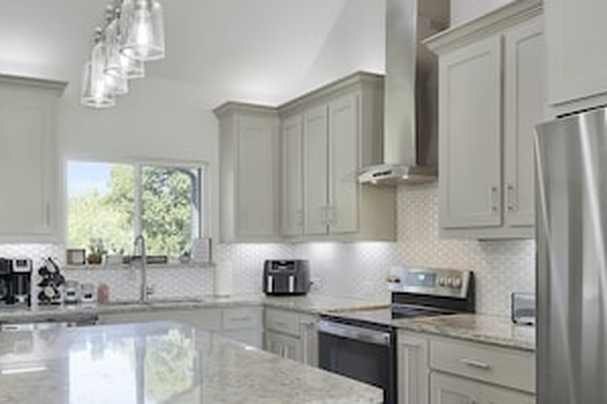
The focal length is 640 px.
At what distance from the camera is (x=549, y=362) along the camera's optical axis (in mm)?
2336

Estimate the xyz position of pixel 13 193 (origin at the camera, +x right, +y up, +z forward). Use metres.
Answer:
(-2.02, 0.04, 4.52)

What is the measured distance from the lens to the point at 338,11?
537cm

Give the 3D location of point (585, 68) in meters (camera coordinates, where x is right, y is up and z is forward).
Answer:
(1.05, 0.49, 2.41)

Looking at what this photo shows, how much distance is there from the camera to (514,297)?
3.33m

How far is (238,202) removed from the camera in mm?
5321

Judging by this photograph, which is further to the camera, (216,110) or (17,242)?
(216,110)

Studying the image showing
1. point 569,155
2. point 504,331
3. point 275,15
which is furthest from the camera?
point 275,15

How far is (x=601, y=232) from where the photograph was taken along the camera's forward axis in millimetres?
2151

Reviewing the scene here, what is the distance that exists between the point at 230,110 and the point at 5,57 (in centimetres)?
170

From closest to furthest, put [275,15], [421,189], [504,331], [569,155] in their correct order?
[569,155]
[504,331]
[421,189]
[275,15]

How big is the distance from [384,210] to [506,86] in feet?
4.95

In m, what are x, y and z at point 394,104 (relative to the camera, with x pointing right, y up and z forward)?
(0.59, 0.62, 4.19)

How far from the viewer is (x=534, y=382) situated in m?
2.59

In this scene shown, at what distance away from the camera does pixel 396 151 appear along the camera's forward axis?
4107 mm

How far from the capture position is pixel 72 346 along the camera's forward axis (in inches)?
98.2

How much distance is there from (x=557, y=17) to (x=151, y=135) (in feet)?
11.8

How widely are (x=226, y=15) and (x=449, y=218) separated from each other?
2.60 m

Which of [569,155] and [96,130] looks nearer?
[569,155]

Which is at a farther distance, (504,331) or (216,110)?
(216,110)

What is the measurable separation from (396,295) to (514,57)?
72.3 inches

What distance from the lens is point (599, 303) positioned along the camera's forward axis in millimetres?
2137

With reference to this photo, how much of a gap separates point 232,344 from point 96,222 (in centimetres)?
297
